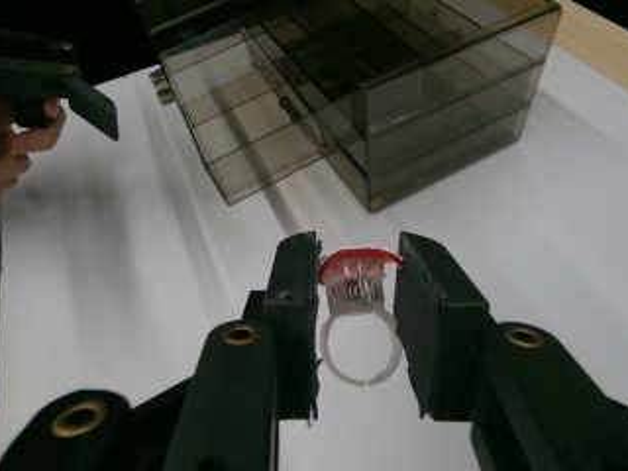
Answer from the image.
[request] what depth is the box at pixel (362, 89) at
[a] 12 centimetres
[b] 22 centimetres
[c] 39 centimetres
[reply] b
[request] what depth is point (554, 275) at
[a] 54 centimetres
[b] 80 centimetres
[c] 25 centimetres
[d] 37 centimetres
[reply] c
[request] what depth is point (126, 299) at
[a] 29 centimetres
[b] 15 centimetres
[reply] a
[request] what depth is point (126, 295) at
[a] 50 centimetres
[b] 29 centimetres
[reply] b
